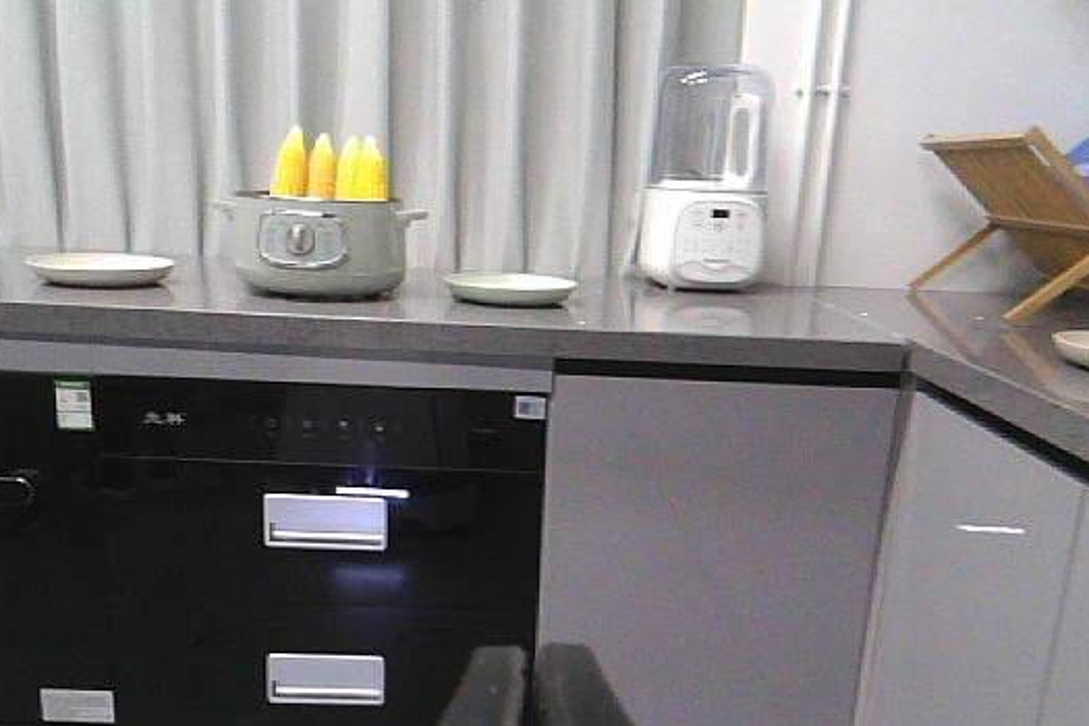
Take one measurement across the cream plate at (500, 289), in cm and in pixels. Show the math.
Physical size ~ 17.5 cm
Endpoints: (451, 289), (573, 289)
Apparent size = 573 - 451 = 122 px
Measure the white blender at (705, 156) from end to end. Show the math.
Physical size ~ 35.7 cm
Endpoints: (699, 286), (710, 67)
Apparent size = sqrt((710 - 699)**2 + (286 - 67)**2) = 219 px
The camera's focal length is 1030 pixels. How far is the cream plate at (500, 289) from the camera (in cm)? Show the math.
Depth = focal length * physical size / apparent size = 1030 * 17.5 / 122 = 147.7 cm
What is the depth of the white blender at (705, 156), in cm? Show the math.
Depth = focal length * physical size / apparent size = 1030 * 35.7 / 219 = 167.9 cm
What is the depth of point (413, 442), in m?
1.364
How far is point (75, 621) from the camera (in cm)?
142.0
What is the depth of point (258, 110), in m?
1.837
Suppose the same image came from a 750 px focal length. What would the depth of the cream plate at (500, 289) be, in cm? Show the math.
Depth = focal length * physical size / apparent size = 750 * 17.5 / 122 = 107.6 cm
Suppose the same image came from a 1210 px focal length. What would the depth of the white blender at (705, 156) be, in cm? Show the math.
Depth = focal length * physical size / apparent size = 1210 * 35.7 / 219 = 197.2 cm
